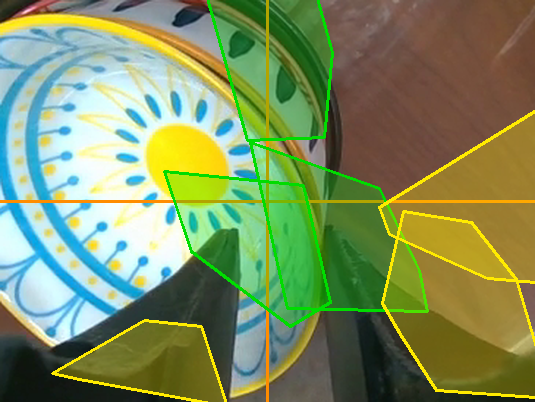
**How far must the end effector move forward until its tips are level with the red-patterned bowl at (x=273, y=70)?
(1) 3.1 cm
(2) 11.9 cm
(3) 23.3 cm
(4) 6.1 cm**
(1) 3.1 cm

